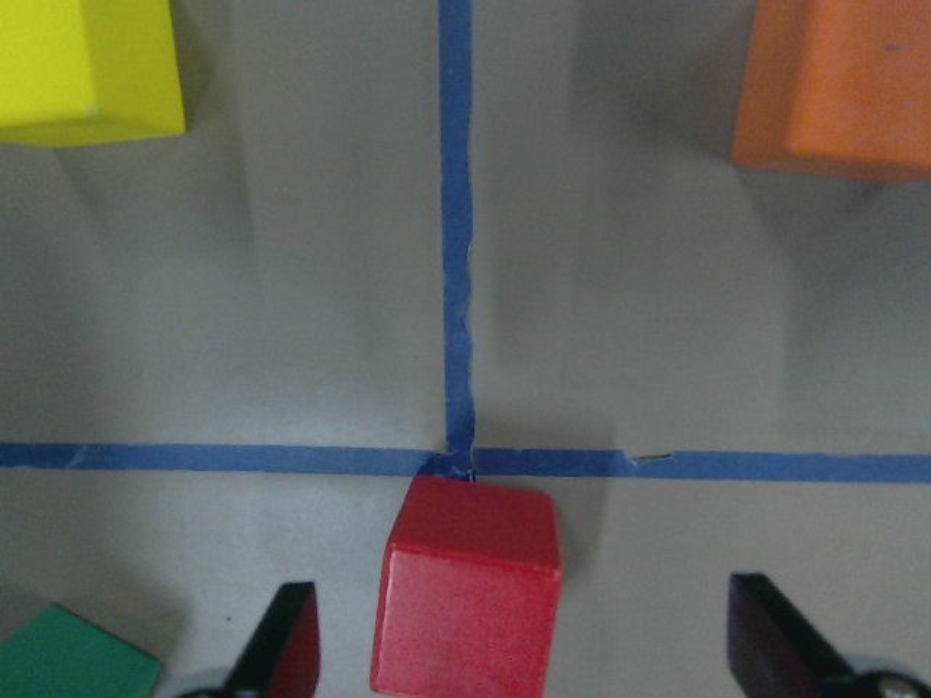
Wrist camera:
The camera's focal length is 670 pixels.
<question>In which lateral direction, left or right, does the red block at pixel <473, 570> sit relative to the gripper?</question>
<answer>left</answer>
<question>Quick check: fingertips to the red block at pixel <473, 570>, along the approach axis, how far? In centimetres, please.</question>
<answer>about 2.3 centimetres</answer>
